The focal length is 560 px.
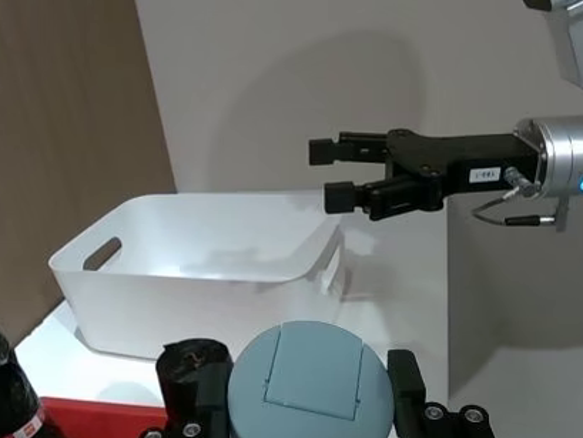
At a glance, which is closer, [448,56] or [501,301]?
[448,56]

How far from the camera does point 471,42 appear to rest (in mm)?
832

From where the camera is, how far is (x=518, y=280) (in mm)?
1005

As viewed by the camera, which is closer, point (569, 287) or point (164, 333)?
point (164, 333)

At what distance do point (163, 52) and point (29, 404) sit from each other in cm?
68.1

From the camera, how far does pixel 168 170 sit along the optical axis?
3.364ft

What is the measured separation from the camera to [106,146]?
0.840 metres

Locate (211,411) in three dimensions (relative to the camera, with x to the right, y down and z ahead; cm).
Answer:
(-2.3, 5.6, 16.5)

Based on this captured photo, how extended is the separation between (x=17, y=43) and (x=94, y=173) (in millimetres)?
213

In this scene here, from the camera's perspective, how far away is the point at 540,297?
1011mm

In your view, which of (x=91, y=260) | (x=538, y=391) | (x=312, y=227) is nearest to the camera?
(x=312, y=227)

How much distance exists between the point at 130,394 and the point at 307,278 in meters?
0.217

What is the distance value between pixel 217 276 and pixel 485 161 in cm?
46.0

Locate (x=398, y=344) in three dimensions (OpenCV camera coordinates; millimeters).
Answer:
(111, 130, 593)

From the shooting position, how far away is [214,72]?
93.6 centimetres

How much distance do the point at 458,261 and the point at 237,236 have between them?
1.528ft

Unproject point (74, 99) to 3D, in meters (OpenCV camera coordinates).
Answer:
(-0.301, -0.166, 0.769)

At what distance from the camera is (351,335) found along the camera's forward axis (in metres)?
0.179

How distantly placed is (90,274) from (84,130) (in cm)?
30.3

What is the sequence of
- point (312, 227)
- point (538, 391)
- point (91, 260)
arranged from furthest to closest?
point (538, 391), point (91, 260), point (312, 227)

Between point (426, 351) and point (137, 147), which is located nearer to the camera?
point (426, 351)

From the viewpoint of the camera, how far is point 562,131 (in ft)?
1.219

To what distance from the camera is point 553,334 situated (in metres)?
1.039
